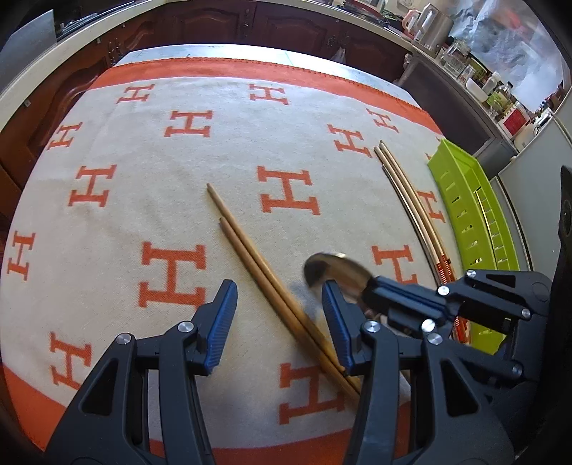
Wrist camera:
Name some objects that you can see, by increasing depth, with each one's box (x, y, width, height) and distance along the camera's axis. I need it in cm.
- wooden chopstick: [220, 217, 139, 188]; 12.8 cm
- orange patterned tablecloth: [0, 58, 461, 407]; 12.8 cm
- wooden cabinet: [340, 22, 67, 60]; 70.4 cm

